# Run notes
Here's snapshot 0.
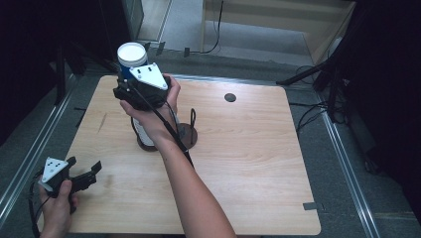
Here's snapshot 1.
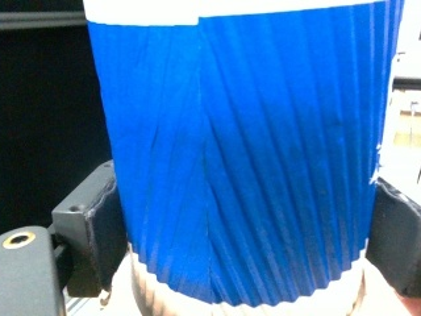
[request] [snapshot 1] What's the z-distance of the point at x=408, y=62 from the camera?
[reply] 140.7 cm
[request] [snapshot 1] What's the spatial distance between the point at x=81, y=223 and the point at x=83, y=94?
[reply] 105.9 cm
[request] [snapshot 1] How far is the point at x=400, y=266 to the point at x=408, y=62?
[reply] 171.4 cm
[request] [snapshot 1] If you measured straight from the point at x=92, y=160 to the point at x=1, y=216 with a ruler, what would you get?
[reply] 33.5 cm
